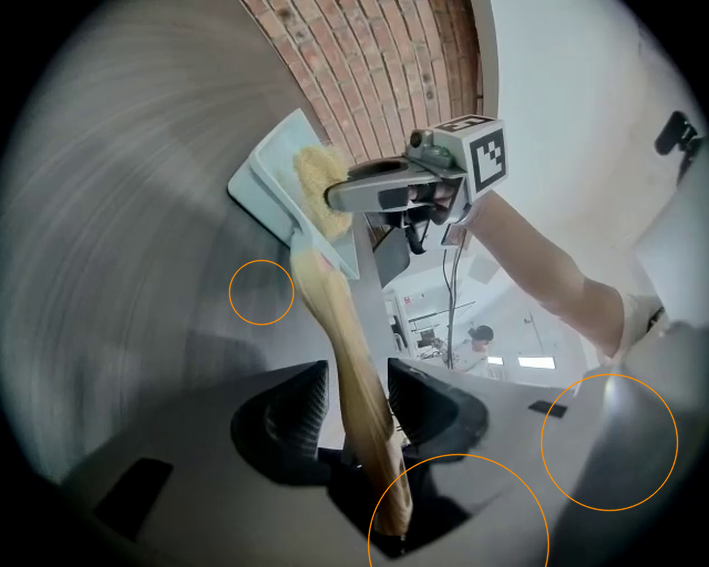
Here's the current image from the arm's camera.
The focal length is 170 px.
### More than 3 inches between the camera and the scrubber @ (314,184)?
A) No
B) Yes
B

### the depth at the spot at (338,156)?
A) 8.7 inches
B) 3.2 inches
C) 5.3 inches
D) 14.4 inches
C

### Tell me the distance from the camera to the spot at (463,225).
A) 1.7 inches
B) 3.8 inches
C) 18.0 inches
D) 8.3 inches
D

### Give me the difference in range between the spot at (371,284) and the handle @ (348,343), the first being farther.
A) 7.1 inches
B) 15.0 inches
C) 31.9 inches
B

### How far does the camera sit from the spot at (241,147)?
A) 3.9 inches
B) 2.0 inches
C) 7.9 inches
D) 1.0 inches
A

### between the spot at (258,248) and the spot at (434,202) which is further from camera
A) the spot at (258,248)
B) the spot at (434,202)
B

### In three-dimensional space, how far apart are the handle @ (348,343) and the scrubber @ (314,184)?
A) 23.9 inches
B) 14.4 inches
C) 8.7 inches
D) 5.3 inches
D

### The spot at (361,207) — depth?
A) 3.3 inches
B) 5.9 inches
B

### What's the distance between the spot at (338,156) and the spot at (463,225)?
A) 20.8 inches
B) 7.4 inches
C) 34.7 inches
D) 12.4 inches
B

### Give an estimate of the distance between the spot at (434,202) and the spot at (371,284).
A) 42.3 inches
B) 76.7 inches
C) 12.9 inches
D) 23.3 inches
C

